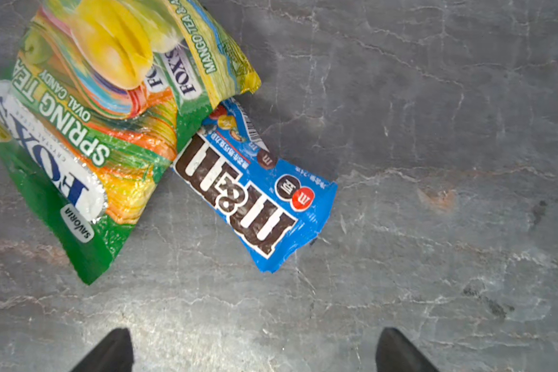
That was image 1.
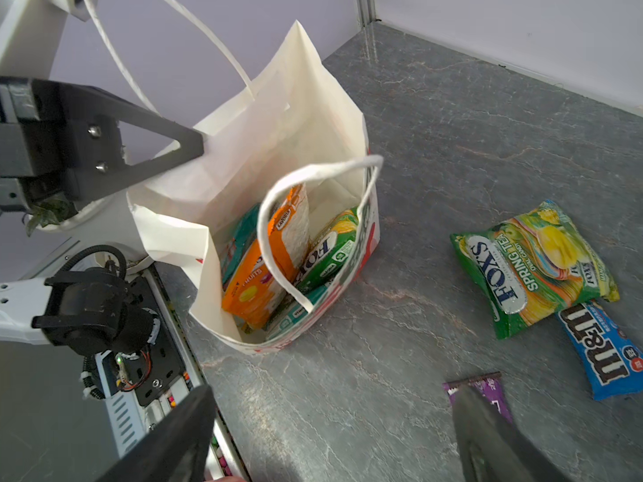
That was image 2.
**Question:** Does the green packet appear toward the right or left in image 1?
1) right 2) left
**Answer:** 2

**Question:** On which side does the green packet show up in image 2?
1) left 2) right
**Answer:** 2

